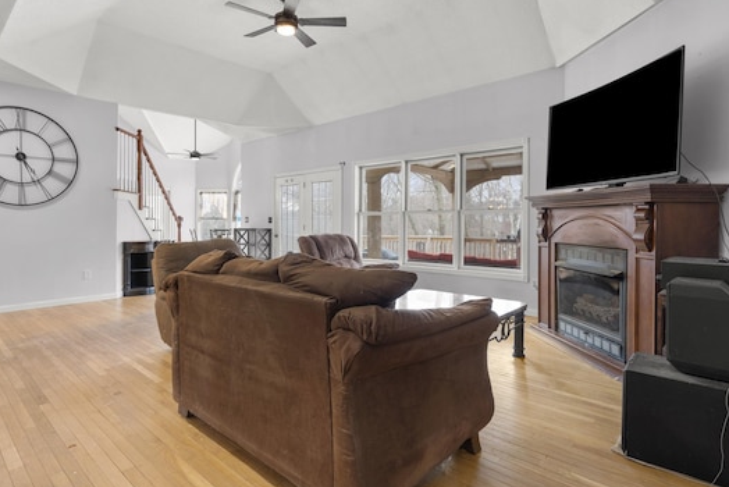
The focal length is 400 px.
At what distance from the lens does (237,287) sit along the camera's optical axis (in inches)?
68.8

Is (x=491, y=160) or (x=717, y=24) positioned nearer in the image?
(x=717, y=24)

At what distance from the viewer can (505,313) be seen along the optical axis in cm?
280

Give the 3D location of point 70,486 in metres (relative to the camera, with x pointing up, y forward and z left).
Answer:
(-1.01, 1.64, 1.23)

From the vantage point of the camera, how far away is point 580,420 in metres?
2.33

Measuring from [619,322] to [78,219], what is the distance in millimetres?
6198

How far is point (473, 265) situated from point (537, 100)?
2.08 metres

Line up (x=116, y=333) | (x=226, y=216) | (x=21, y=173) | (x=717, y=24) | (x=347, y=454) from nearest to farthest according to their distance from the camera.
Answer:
(x=347, y=454)
(x=717, y=24)
(x=116, y=333)
(x=21, y=173)
(x=226, y=216)

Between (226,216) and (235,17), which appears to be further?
(226,216)

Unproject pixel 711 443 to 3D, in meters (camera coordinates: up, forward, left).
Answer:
(-0.84, 1.79, -1.45)

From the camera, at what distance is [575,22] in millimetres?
3749

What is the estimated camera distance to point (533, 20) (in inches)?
160

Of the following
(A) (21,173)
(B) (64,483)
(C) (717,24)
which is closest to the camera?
(B) (64,483)

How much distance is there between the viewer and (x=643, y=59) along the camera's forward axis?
3256 mm

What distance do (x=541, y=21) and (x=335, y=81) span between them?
2.85 meters

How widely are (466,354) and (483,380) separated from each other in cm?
25

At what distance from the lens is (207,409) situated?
6.57 feet

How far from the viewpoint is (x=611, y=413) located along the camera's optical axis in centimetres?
242

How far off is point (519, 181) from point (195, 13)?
4.17m

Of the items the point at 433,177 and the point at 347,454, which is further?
the point at 433,177

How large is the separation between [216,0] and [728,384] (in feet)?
16.3

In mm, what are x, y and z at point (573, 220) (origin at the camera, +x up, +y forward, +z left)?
(195, 3459, -1746)

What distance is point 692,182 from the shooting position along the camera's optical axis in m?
2.75
